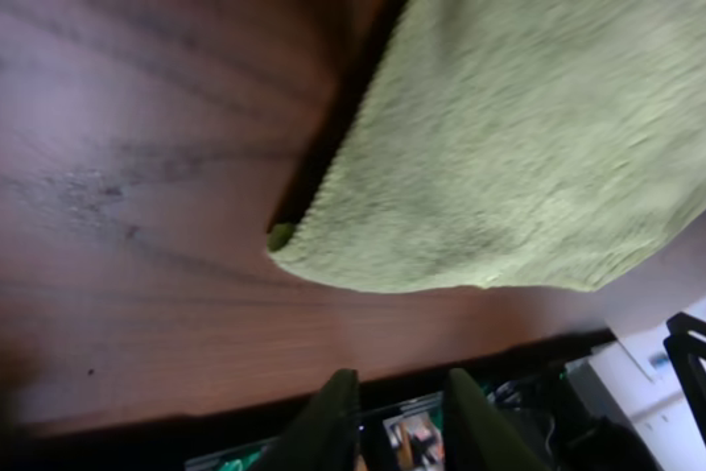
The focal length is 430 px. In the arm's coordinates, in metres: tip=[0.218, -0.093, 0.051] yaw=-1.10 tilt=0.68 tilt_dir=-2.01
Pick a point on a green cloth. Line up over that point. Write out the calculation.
Green cloth: pixel (565, 119)
Going straight down, the gripper lands at: (296, 182)
Error right in the image ≈ 0.101 m
Error up in the image ≈ -0.009 m (measured parallel to the ground, though from here the point appears above the landing spot)
Image right, in the arm's axes = (cos(yaw), sin(yaw)) = (cos(-1.10), sin(-1.10)) = (0.454, -0.891)
Image up, in the arm's axes = (-sin(yaw), cos(yaw)) = (0.891, 0.454)
Move = error right × image right + error up × image up = 0.101 × (0.454, -0.891) + (-0.009) × (0.891, 0.454) = (0.038, -0.094) m
New position = tip + move = (0.218, -0.093) + (0.038, -0.094) = (0.256, -0.187) m
Length of the move = √(0.038² + (-0.094)²) = 0.101 m
Lined up before the move (within 0.02 m)? 0.101 ≥ 0.02, so no
